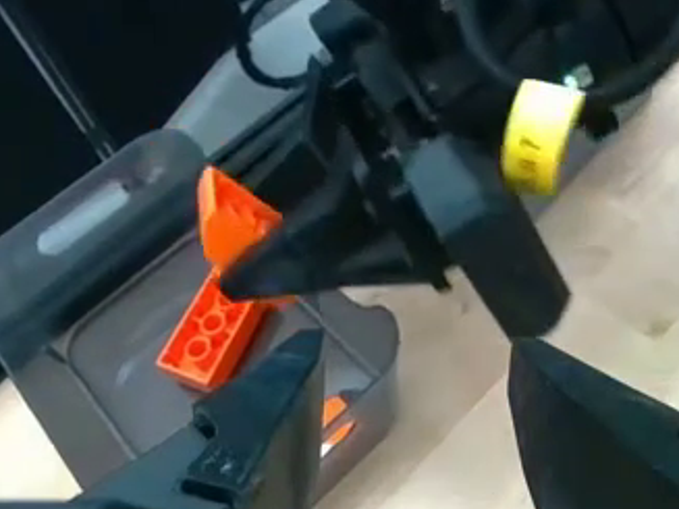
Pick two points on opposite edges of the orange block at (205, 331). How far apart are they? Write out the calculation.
Actual size ≈ 3.7 cm
Edges: (184, 318), (242, 354)
Size in the image = sqrt((242 - 184)^2 + (354 - 318)^2) = 68 px
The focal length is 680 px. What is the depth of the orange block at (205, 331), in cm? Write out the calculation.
Depth = focal length * actual size / size in the image = 680 * 3.7 / 68 = 37.0 cm
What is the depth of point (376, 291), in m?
0.379
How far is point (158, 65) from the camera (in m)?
1.522
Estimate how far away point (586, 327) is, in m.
0.349
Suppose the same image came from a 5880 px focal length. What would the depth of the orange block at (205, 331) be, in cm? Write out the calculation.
Depth = focal length * actual size / size in the image = 5880 * 3.7 / 68 = 319.9 cm
